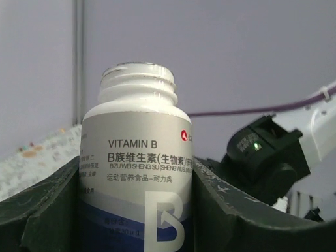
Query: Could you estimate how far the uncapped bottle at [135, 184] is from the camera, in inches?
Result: About 3.9 inches
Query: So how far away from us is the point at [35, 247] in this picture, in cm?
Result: About 7.2 centimeters
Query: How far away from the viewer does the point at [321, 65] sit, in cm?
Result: About 68.5 centimeters
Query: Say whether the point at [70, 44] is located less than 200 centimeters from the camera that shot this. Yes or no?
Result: Yes
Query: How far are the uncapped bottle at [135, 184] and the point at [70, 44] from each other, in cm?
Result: About 90.0 centimeters
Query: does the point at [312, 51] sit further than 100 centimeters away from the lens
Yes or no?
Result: No
